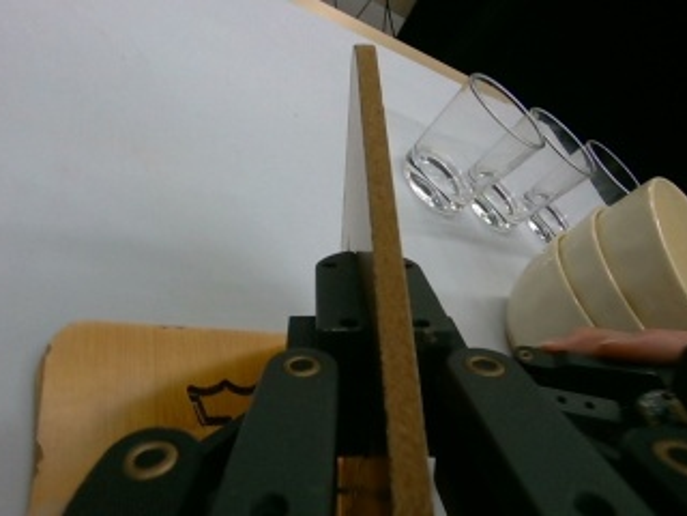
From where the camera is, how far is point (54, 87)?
22.5 centimetres

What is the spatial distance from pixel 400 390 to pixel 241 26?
0.375 metres

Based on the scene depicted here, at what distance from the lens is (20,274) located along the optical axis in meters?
0.166

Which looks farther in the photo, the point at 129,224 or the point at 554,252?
the point at 554,252

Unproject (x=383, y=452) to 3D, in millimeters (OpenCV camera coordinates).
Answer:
(6, 27, 66)

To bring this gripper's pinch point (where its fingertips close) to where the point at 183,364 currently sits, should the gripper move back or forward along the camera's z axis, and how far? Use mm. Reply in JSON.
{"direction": "forward", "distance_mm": 58}

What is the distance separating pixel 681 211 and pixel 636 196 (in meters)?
0.071

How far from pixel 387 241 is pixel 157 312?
14.1 cm

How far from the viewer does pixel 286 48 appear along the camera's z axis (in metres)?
0.391

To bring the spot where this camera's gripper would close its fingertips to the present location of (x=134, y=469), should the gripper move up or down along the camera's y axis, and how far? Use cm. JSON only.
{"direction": "down", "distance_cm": 1.8}

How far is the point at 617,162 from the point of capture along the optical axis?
1.515ft

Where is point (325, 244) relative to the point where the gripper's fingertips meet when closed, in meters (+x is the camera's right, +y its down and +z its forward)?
(-0.016, -0.016, 0.162)

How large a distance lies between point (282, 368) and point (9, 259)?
150 millimetres

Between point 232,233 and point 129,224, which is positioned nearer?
point 129,224

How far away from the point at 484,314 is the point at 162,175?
0.228 metres

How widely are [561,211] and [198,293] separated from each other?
0.412 meters

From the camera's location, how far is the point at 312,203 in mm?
290

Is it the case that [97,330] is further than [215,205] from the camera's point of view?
No

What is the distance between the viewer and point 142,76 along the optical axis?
0.266 metres

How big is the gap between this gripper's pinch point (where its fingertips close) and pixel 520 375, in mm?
50

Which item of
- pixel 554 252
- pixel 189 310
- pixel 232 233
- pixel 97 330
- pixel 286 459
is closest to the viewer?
pixel 286 459

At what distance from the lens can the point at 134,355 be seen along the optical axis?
0.163 metres

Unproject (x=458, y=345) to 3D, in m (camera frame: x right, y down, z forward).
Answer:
(0.020, 0.015, 0.082)

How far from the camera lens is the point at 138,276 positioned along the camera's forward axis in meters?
0.194

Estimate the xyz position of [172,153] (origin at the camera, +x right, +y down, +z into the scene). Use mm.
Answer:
(-91, -56, 245)

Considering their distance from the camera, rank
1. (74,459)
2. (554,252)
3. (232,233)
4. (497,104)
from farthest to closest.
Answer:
(497,104)
(554,252)
(232,233)
(74,459)

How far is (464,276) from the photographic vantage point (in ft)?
1.126
